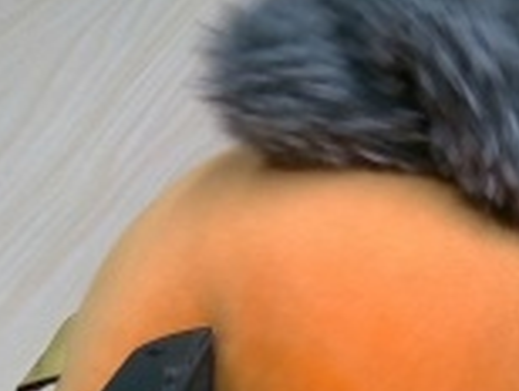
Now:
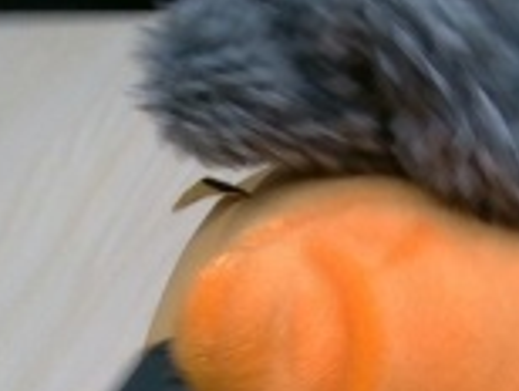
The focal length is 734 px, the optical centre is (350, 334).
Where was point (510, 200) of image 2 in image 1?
moved
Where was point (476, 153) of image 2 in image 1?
moved
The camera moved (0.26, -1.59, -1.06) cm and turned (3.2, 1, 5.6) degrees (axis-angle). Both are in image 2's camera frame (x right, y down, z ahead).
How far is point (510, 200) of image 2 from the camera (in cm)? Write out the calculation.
In image 1: it moved, so can't triangulate
Depth by eye ≈ 8.6 cm
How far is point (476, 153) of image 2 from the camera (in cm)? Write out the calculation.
In image 1: it moved, so can't triangulate
Depth by eye ≈ 9.7 cm
